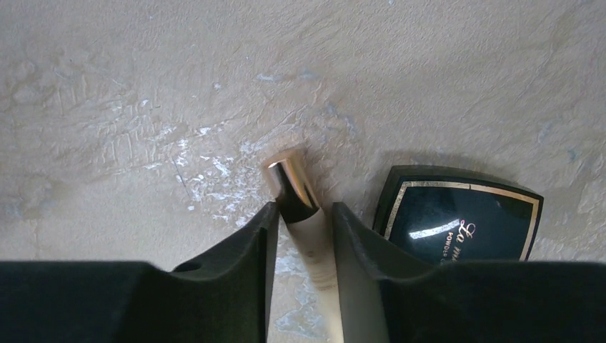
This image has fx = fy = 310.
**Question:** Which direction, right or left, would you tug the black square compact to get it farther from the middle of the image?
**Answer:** Right

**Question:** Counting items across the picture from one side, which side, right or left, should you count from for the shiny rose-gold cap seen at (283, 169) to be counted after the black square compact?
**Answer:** Right

